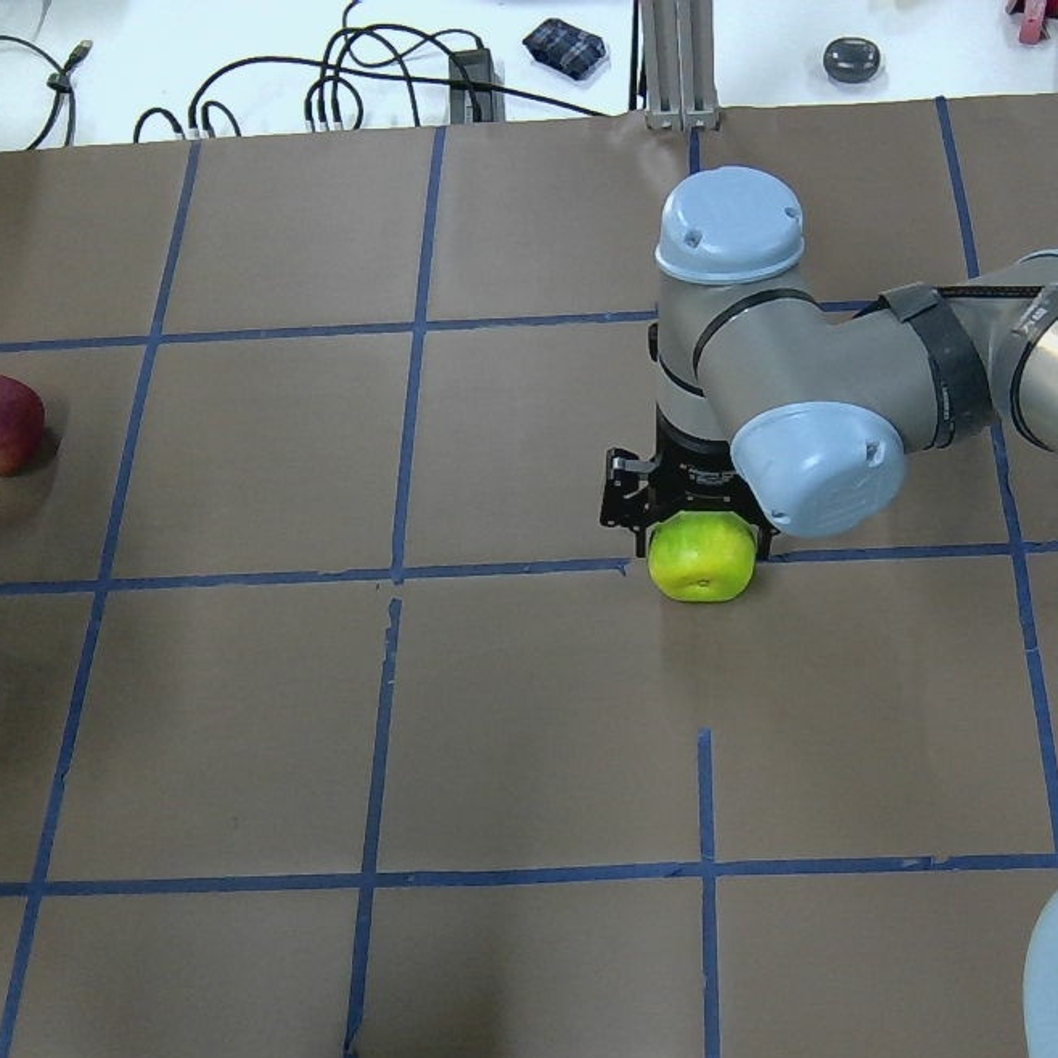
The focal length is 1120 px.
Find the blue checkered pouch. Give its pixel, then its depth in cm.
(576, 52), 120.8 cm
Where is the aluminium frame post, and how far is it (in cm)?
(679, 52), 99.1 cm
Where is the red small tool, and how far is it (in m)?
(1031, 16), 1.205 m
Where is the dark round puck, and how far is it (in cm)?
(851, 58), 117.7 cm
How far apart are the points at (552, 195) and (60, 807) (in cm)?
66.3
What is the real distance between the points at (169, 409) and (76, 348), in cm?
11.7
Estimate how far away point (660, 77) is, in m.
1.015
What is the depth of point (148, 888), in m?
0.801
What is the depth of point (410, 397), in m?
0.966
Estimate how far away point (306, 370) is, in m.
0.986
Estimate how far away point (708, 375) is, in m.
0.582
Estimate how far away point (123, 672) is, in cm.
87.0
